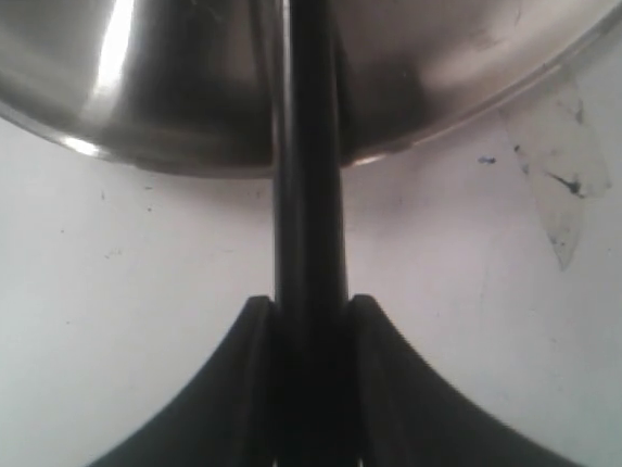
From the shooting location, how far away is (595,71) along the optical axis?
0.14 m

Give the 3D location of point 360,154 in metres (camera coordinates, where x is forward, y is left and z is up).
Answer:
(0.141, -0.013, 0.021)

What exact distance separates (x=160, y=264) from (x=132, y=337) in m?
0.03

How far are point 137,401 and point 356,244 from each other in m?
0.08

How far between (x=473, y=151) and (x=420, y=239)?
2.8 cm

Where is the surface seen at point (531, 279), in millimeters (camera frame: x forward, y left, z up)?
(153, -62, -13)

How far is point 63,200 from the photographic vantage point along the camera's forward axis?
16.0 cm

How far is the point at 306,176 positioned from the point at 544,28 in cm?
7.7

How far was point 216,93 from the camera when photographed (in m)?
0.14

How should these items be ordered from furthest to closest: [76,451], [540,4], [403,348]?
1. [76,451]
2. [540,4]
3. [403,348]

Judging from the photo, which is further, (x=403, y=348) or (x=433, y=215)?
(x=433, y=215)

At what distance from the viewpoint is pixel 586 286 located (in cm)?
15.2

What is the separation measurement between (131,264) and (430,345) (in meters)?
0.09

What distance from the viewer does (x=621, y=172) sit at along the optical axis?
14.6cm

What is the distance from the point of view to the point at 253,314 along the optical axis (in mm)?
111

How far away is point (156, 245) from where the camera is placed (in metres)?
0.16

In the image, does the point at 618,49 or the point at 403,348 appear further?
the point at 618,49

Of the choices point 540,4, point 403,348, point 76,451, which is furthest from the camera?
point 76,451

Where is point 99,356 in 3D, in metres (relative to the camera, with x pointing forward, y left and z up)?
(0.168, 0.066, -0.038)

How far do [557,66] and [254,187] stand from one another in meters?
0.09

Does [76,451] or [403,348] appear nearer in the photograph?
[403,348]

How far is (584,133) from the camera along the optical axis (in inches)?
5.71

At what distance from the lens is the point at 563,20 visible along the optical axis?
5.28 inches
